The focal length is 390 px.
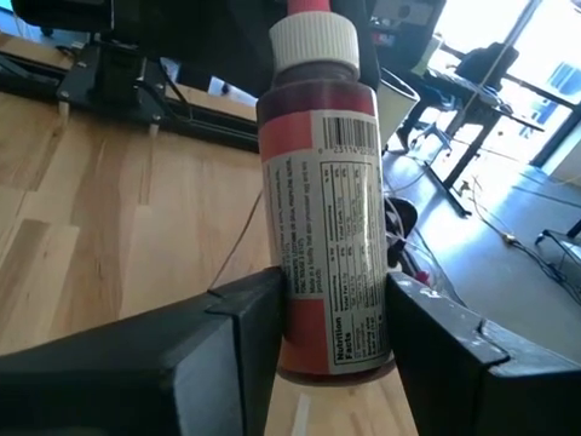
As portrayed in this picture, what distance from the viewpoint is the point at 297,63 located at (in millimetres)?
102

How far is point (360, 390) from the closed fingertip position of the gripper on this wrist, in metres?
0.265

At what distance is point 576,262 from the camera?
8.807 feet

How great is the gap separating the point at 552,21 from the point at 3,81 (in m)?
4.686

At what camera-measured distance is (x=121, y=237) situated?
0.369 meters

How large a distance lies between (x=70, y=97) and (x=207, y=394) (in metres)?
0.532

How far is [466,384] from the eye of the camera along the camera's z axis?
6.3cm

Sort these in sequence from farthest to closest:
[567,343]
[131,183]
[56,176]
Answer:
[567,343]
[131,183]
[56,176]

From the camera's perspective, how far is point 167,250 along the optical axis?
380mm

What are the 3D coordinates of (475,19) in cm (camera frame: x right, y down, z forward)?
(163.5, -175.3, 341.6)

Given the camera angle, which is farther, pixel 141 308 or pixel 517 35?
pixel 517 35

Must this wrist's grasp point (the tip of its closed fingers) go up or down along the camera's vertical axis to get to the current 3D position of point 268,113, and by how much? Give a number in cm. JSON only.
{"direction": "up", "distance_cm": 4.6}

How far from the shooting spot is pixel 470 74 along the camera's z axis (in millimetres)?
2555

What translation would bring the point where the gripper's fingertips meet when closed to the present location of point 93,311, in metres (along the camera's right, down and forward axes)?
(-0.163, 0.052, 0.192)

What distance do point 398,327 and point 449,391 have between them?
2.4 cm

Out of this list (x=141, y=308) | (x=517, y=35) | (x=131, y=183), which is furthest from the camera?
(x=517, y=35)

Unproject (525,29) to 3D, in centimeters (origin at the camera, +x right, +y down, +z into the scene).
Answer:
(223.8, -179.1, 364.9)

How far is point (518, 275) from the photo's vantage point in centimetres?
250.5

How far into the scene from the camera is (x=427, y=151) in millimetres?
3558

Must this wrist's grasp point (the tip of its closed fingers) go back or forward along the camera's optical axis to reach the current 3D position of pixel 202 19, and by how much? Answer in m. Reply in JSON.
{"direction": "forward", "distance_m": 0.026}

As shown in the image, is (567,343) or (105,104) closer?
(105,104)

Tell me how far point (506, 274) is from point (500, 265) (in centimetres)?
7.2

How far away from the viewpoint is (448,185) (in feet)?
10.394

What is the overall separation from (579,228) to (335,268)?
12.149ft

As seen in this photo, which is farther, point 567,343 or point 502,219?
point 502,219

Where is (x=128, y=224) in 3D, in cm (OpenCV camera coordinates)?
(-15.7, 0.7, 38.7)

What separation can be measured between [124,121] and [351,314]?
1.678 feet
